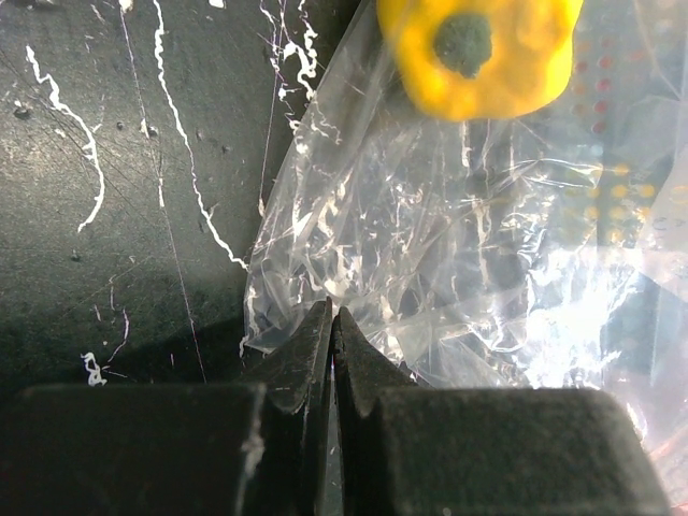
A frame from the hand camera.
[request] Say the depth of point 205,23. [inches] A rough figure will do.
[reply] about 5 inches
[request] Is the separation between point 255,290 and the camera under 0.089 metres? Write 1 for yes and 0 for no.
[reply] 0
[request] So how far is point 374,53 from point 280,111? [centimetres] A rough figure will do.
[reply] about 6 centimetres
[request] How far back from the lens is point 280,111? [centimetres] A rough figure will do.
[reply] about 14 centimetres
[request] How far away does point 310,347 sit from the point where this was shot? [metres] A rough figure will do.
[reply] about 0.10 metres
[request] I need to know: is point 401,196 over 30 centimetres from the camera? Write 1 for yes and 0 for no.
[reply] 0
